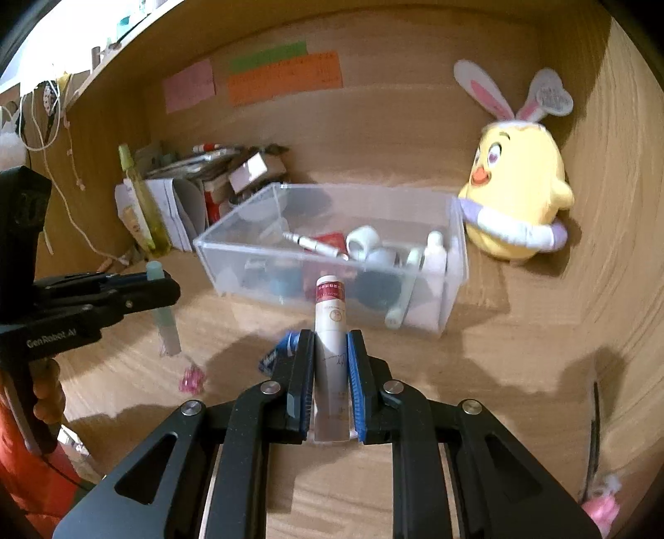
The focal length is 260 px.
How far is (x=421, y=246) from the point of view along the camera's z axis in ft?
1.058

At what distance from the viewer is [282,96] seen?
34.3 centimetres

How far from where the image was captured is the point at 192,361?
0.218 meters

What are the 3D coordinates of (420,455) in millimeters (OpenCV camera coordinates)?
(22, 44, 47)

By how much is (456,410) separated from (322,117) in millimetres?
416

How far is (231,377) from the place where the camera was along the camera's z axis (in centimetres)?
20.2

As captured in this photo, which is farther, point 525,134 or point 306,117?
point 306,117

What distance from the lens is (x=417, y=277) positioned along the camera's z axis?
17.3 centimetres

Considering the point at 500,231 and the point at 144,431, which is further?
the point at 500,231

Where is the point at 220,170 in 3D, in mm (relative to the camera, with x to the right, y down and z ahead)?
(-173, -170, 366)

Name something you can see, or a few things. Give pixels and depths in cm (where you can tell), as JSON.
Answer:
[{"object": "red band", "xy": [330, 290]}, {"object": "pink charm", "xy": [191, 379], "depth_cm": 19.9}, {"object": "clear bin", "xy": [454, 265]}, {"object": "blue box", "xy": [273, 356]}]

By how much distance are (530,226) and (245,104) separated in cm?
46.3

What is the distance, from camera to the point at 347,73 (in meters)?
0.296

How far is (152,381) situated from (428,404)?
0.832ft

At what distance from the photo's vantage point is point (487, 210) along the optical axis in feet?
0.724

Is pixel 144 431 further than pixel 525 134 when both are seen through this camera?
No

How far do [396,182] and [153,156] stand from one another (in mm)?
502

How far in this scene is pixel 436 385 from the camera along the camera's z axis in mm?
174
